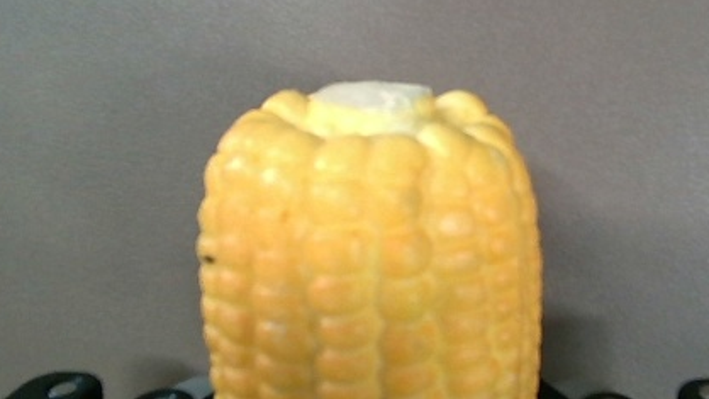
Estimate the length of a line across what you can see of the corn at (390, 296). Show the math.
Real span ≈ 5.5 cm
Edge pixels: (202, 296), (540, 296)
Span in pixels = 540 − 202 = 338 px
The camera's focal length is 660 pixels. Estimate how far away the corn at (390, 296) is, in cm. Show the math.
Distance = focal length × real span / span in pixels = 660 × 5.5 / 338 = 10.7 cm
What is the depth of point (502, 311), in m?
0.107
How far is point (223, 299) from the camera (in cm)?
10.1
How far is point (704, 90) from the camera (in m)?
0.148
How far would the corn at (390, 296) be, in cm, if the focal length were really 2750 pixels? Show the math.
Distance = focal length × real span / span in pixels = 2750 × 5.5 / 338 = 44.7 cm
